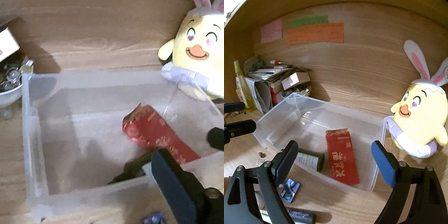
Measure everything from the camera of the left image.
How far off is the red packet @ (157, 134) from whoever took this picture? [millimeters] It's roughly 286 mm from the lens.
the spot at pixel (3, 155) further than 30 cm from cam nope
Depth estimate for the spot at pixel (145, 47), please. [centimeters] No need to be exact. Somewhere near 42 cm.
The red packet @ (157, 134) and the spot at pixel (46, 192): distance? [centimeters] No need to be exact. Around 17 cm, point to point.
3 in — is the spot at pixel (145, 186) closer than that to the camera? nope
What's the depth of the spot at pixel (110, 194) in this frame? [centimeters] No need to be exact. Somewhere near 18 cm.
